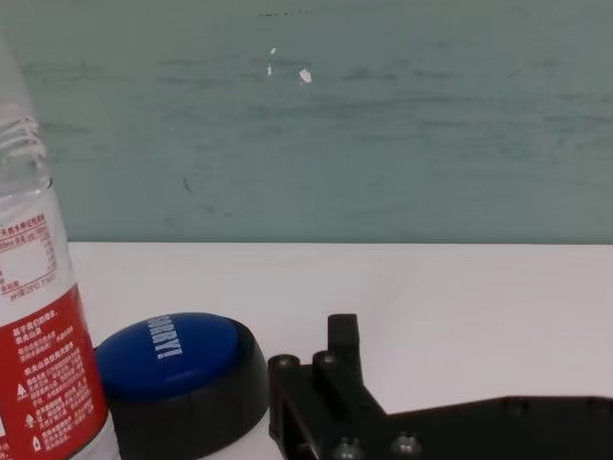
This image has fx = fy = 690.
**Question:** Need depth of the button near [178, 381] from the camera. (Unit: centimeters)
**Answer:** 28.6 cm

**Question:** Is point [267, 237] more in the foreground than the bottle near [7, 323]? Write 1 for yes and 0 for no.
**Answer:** 0

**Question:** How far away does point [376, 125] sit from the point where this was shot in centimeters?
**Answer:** 48.0 cm

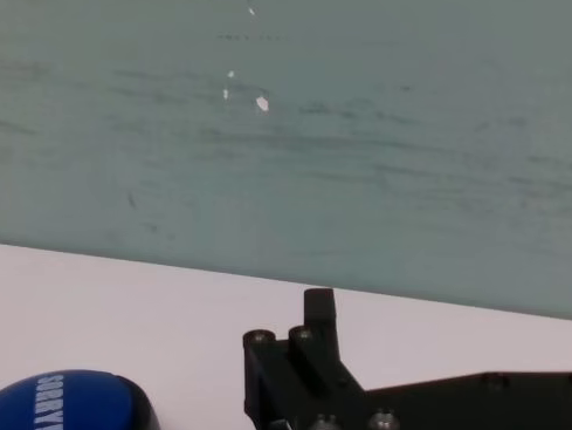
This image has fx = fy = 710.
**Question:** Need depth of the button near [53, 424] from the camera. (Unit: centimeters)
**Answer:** 28.1 cm

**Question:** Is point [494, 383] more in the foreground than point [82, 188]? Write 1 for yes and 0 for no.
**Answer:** 1

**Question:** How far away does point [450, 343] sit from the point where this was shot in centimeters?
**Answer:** 41.3 cm

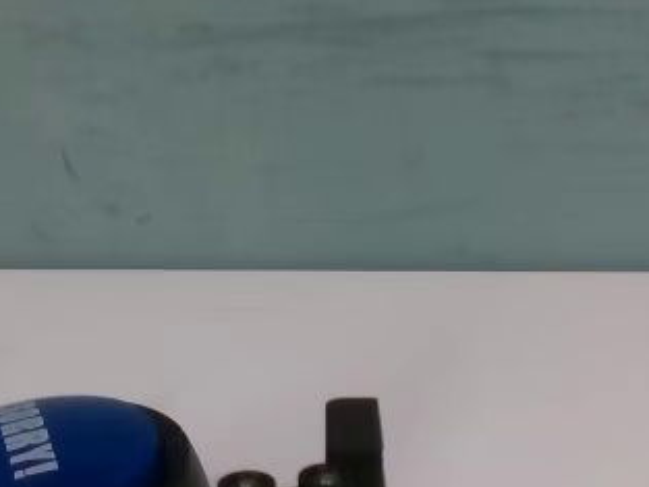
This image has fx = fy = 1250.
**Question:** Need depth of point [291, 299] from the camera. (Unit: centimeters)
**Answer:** 49.3 cm

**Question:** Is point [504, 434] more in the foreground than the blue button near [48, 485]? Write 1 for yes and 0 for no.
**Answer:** 0

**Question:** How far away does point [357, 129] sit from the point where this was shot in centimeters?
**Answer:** 49.7 cm

